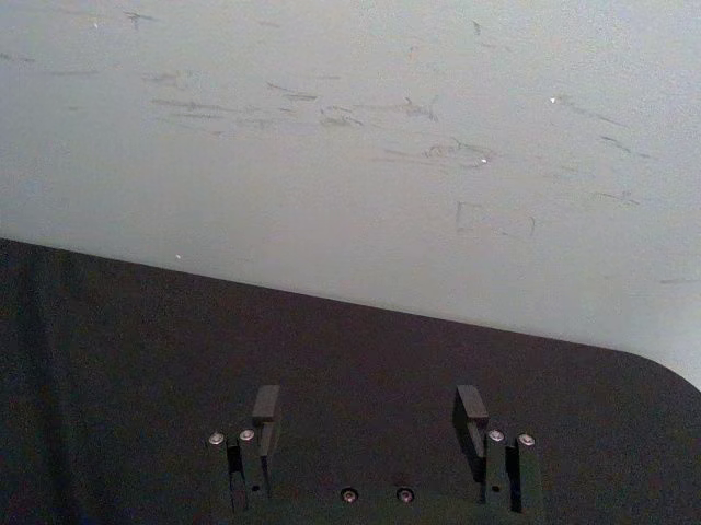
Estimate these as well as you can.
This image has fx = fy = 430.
For this image, determine the depth of the point at (53,243). (Unit: centimetres) A rough figure will do.
About 44 centimetres from the camera.
How long would a straight line from the point at (53,243) to the point at (479,217) be in centimetres? A rough figure will do.
Close to 42 centimetres.
Tell me the distance from the camera to the point at (638,165). (Unit: centimetres) A rough figure will do.
Approximately 32 centimetres.
Need depth of the point at (214,144) from the camera. (Unit: centimetres) A rough figure will do.
Depth: 36 centimetres.
Report the point-to-point distance between the point at (214,144) and the point at (35,107). (Unit: centimetres) A rough figure will do.
16 centimetres or so.
